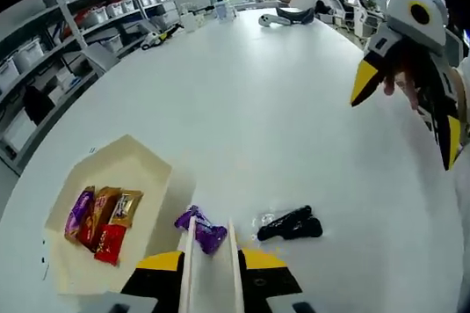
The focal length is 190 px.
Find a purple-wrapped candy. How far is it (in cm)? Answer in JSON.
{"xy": [200, 229], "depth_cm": 14.6}
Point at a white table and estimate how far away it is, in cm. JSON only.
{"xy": [276, 117], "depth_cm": 21.5}
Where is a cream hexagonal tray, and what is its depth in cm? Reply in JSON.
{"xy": [114, 170], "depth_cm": 23.1}
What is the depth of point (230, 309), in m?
0.109
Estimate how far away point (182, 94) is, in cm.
31.9
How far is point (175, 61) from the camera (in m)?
0.487
